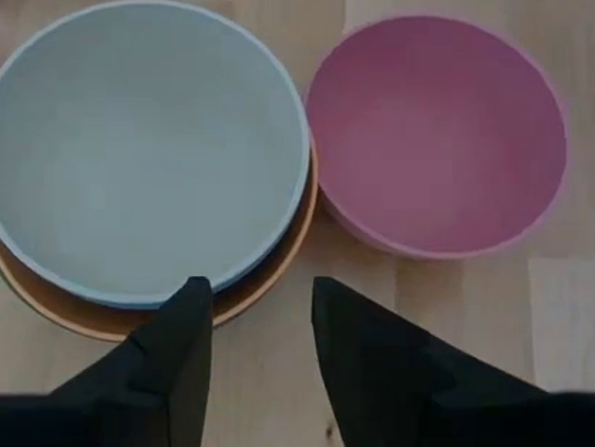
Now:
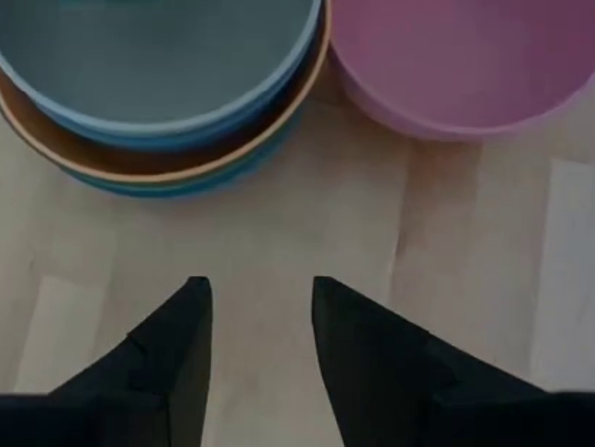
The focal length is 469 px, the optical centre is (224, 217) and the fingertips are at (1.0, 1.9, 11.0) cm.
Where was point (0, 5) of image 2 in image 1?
out of view
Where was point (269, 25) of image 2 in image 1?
[262, 180]
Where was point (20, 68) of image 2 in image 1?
[20, 242]
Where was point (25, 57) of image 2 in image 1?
[26, 231]
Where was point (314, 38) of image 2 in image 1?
[304, 187]
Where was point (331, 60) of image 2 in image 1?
[319, 196]
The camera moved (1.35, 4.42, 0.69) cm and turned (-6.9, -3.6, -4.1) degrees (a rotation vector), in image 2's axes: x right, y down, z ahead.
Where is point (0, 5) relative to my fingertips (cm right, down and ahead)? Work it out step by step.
Same point in image 1: out of view, so can't triangulate
Estimated depth: about 20.3 cm
Right of the camera: about -9.8 cm
Down from the camera: about -9.3 cm
From the fingertips = (right, down, depth) - fingertips = (-9.8, -9.3, 20.3) - (1.0, 1.9, 11.0) = (-10.8, -11.2, 9.3) cm
Would closing now pinch that exact spot? no
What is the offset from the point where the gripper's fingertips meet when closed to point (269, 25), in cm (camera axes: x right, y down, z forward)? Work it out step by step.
Same point in image 1: (262, 180)
Lens distortion: small
Corrected for the turn = (262, 180) rotated by (6.9, 3.6, 4.1) degrees = (297, 126)
Shift in y = 126 - 25 = 101 px
Pixels from centre = 126 - 217 = -91 px
Depth = (focal length * move down - pixels from centre * move ahead) / shift = (469 * 4.42 - (-91) * 0.69) / 101 = (2072.98 - (-62.79)) / 101 = 2135.77 / 101 = 21.1 cm
Right of the camera = (x - centre x) * depth / focal length = (269 - 224) * 21.1 / 469 = 2.0 cm
Down from the camera = (y - centre y) * depth / focal length = (25 - 217) * 21.1 / 469 = -8.6 cm
From the fingertips = (right, down, depth) - fingertips = (2.0, -8.6, 21.1) - (1.0, 1.9, 11.0) = (1.0, -10.5, 10.1) cm
Would closing now pinch that exact spot? no
